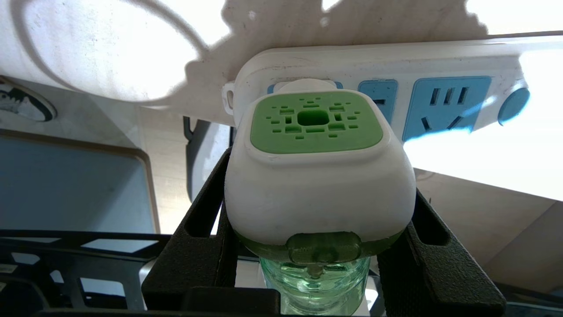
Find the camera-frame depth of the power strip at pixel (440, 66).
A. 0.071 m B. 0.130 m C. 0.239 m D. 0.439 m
B. 0.130 m

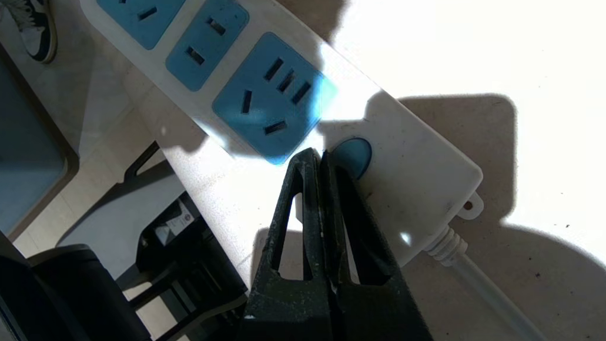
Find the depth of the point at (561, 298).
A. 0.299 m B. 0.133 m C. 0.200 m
B. 0.133 m

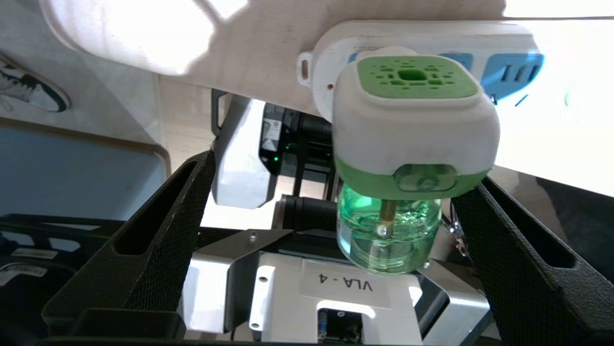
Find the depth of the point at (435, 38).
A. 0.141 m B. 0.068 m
A. 0.141 m

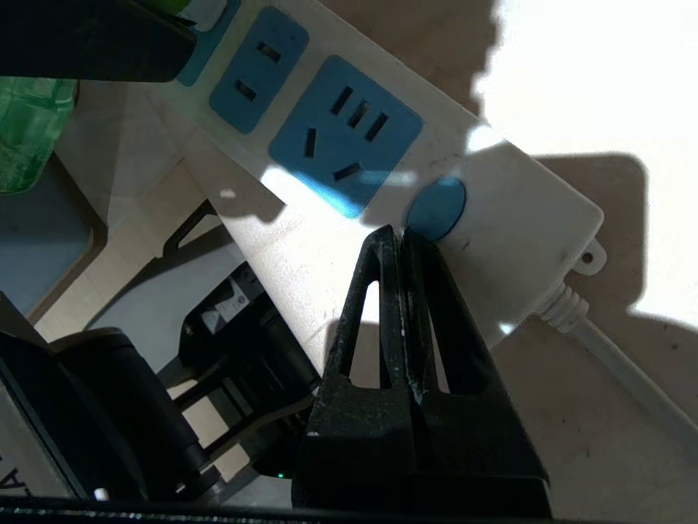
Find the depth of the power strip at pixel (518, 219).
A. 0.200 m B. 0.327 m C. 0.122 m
C. 0.122 m

